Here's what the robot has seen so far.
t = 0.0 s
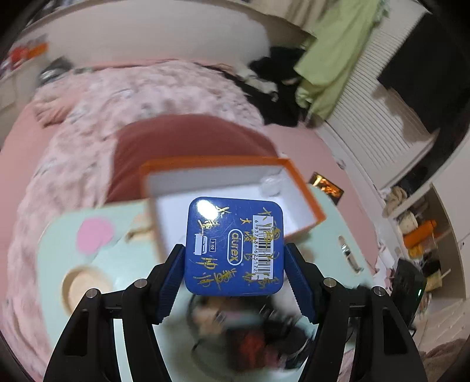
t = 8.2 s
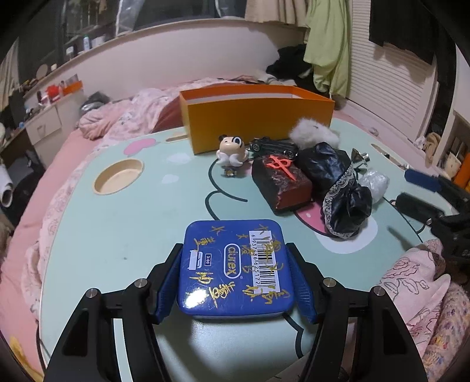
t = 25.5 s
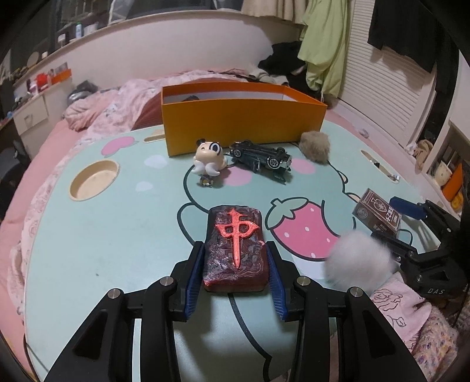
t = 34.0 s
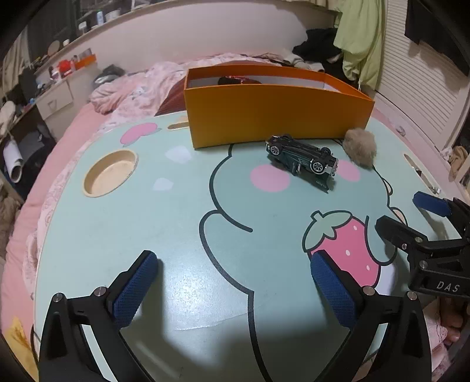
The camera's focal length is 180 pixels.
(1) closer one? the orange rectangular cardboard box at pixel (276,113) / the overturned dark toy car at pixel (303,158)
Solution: That would be the overturned dark toy car.
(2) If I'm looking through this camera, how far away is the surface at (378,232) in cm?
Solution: 11.8 cm.
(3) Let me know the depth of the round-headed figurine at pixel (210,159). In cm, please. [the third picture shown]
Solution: The camera is 15.9 cm from the round-headed figurine at pixel (210,159).
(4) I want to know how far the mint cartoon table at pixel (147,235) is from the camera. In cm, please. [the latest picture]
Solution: The mint cartoon table at pixel (147,235) sits about 12.2 cm away.
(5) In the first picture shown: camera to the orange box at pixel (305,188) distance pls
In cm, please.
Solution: About 27.3 cm from the camera.
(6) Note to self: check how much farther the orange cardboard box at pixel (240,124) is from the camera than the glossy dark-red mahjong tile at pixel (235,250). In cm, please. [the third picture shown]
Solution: Around 10.2 cm deeper.
